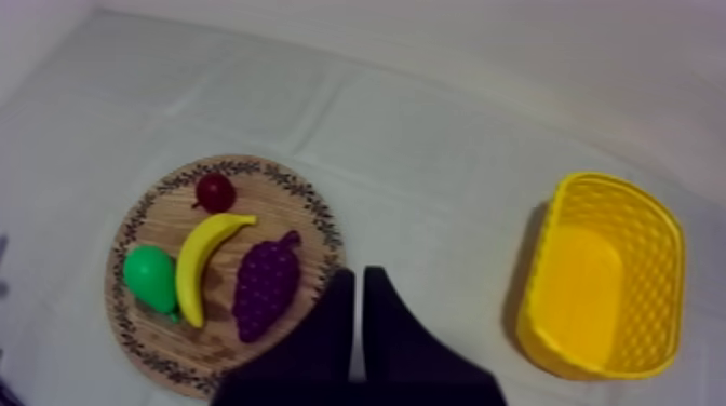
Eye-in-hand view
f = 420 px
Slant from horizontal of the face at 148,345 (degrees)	8
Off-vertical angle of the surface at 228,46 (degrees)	90
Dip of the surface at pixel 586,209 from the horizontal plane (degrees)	83
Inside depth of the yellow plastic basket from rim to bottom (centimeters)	10.6
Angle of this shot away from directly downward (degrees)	28
